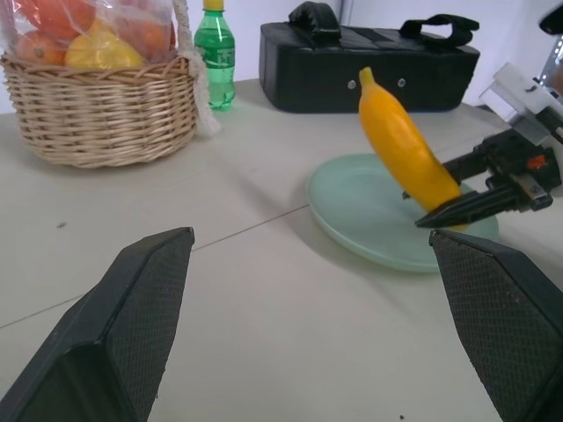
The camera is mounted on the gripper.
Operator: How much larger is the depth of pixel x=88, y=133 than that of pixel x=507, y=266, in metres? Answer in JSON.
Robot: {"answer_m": 0.274}
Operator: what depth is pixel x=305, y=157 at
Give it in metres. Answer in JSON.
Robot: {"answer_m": 0.451}
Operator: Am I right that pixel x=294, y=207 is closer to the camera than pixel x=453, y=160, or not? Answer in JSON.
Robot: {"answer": false}
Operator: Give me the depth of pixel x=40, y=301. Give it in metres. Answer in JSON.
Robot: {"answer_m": 0.245}
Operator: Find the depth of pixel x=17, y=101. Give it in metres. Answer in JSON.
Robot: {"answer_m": 0.346}
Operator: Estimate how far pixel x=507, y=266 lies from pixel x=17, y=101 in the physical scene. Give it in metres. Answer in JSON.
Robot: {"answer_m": 0.436}
